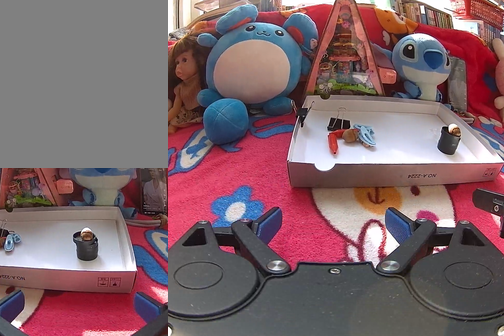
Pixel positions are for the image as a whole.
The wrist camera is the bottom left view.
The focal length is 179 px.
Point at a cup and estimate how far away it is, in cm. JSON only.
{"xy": [86, 250], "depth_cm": 25.8}
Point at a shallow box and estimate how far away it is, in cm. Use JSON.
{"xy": [44, 281], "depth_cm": 21.0}
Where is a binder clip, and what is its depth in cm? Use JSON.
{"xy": [1, 233], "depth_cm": 33.0}
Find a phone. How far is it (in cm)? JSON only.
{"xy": [153, 186], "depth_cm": 41.9}
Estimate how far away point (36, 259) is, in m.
0.276
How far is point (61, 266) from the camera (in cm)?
26.0
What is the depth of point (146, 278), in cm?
23.1
